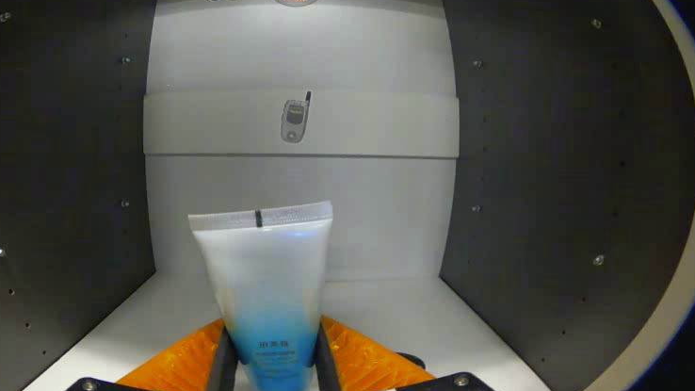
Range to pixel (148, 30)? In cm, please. around 24.0 cm
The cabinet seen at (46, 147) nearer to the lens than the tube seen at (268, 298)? no
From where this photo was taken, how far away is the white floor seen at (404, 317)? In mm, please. around 274 mm
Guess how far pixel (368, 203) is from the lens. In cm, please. around 31.5 cm
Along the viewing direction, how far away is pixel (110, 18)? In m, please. around 0.168 m
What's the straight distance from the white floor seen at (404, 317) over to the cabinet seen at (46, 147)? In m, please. around 0.339 m
